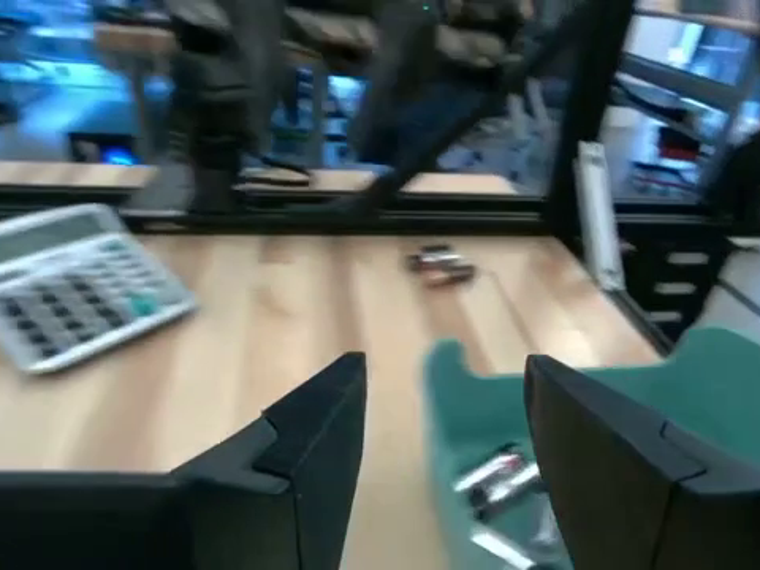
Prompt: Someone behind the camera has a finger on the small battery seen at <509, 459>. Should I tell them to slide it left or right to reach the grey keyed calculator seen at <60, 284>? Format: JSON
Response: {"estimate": "left"}

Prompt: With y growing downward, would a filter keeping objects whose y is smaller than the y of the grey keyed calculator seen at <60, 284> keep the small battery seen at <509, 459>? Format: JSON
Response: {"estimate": "no"}

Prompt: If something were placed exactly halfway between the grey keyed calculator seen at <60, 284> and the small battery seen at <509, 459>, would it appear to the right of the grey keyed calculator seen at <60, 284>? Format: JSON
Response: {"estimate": "yes"}

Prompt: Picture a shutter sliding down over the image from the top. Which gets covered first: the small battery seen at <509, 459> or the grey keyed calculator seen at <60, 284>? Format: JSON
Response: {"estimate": "the grey keyed calculator"}

